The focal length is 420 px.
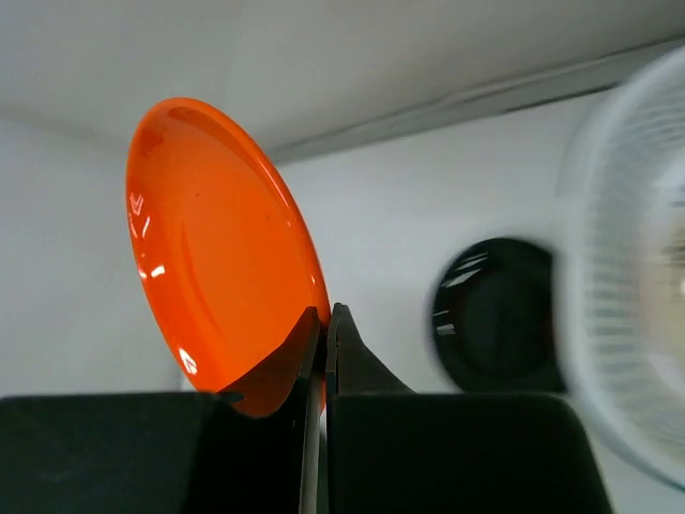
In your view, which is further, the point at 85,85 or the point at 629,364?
the point at 85,85

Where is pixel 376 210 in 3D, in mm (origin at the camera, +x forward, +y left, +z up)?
(507, -38, 59)

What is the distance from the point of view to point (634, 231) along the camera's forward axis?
0.296 meters

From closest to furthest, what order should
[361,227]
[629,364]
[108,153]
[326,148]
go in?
[629,364] → [361,227] → [326,148] → [108,153]

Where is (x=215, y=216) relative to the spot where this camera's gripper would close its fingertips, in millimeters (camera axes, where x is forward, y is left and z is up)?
(43, 53, 39)

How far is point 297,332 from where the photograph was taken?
113 millimetres

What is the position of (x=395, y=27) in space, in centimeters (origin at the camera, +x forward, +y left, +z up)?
(35.9, -4.3, 19.9)

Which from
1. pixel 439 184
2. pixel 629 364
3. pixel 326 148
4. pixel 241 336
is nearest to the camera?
pixel 241 336

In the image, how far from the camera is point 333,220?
561mm

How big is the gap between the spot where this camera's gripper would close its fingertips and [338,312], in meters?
0.016

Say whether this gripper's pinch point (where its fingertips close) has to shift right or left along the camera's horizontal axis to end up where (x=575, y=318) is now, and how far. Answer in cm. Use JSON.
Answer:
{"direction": "right", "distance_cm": 14.4}

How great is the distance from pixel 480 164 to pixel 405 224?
0.103 m

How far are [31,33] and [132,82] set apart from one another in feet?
0.355

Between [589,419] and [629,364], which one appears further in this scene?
[589,419]

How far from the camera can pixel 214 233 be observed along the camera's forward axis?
0.197 m

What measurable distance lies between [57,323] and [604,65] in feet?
2.806

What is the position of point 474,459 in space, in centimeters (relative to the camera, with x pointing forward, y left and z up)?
(3.0, -0.9, -1.4)

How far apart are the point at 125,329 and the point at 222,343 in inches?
27.13

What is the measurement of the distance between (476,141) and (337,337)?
36.5cm

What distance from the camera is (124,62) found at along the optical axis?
1.573ft

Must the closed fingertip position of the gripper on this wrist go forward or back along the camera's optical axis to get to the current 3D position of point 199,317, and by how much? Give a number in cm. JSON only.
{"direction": "forward", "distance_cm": 7.5}

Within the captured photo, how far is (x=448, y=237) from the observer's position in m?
0.427

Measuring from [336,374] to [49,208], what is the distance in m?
0.824

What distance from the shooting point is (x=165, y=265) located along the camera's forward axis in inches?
9.07

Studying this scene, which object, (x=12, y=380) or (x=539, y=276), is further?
(x=12, y=380)

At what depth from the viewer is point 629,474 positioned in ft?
0.953

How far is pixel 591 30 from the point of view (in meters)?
0.332
